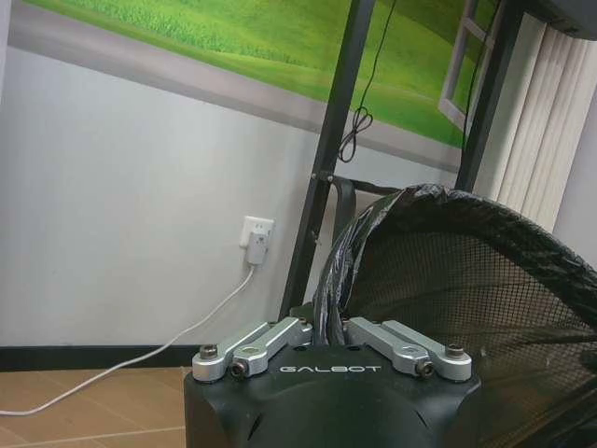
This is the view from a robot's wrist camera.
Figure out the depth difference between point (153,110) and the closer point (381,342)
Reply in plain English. by 0.676 metres
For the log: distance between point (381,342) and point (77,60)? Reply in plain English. Around 0.869 metres.
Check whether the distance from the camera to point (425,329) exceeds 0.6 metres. no
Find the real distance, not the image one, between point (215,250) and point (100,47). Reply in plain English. 0.522 metres
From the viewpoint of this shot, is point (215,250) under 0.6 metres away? no
